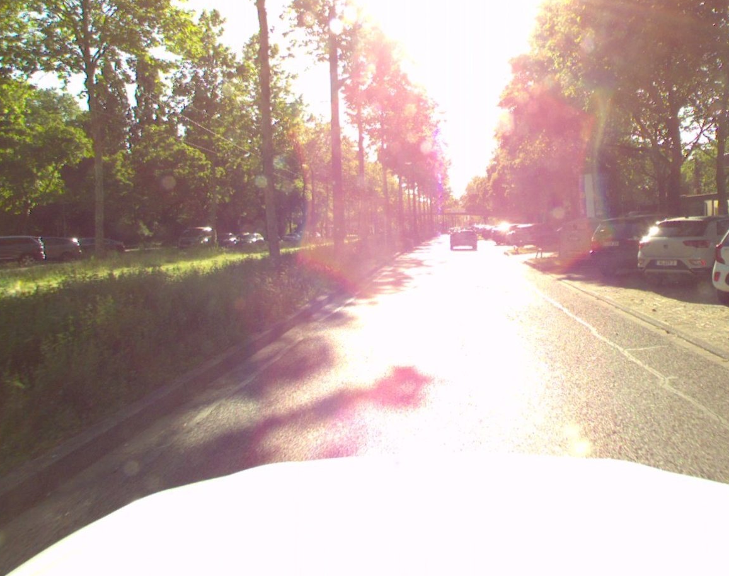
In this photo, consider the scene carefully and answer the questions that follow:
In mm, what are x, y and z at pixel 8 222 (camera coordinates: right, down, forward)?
(-29921, -5773, 55855)

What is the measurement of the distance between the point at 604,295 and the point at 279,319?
6.96 m

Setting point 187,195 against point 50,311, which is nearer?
point 50,311

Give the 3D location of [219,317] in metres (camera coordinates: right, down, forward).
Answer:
(-1.74, 0.33, 7.91)

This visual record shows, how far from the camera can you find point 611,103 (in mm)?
25964

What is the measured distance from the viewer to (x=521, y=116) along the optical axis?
120ft

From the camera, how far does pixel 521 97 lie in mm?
35708

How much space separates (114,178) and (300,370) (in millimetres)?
43531

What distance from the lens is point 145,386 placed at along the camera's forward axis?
18.8 feet

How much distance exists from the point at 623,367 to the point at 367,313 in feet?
17.9

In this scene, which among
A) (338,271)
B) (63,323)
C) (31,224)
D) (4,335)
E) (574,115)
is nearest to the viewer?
(4,335)

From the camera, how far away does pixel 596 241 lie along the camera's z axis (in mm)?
16149

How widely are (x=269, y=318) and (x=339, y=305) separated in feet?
10.0

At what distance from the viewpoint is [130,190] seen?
156 ft

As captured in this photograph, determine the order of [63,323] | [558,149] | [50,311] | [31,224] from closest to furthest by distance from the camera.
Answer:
1. [63,323]
2. [50,311]
3. [558,149]
4. [31,224]

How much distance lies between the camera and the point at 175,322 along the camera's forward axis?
7.44 metres

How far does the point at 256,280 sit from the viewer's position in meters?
9.77

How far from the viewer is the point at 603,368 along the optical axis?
21.1 ft

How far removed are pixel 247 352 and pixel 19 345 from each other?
2575mm

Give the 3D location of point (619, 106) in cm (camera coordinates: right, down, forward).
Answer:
(1361, -948, 3030)

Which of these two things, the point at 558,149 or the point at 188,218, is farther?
the point at 188,218

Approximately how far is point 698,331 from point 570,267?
40.1ft
